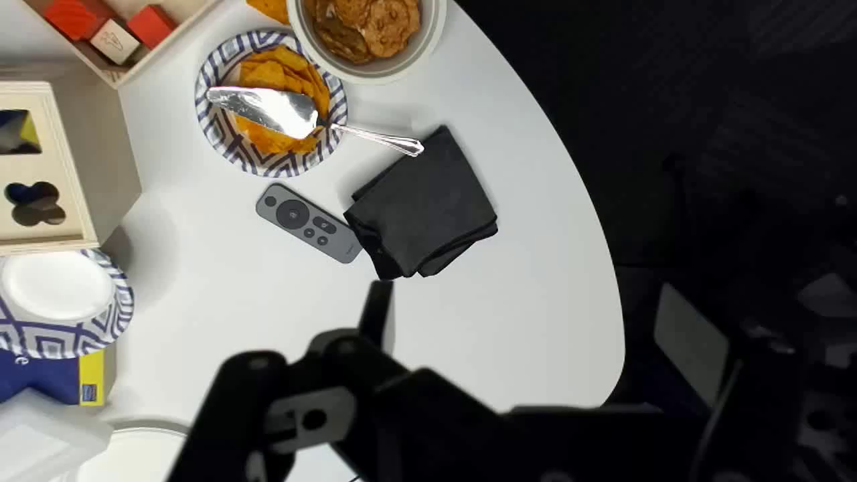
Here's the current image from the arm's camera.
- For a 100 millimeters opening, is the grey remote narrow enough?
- yes
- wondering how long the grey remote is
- approx. 141 millimeters
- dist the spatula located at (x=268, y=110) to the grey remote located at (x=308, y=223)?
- approx. 145 millimeters
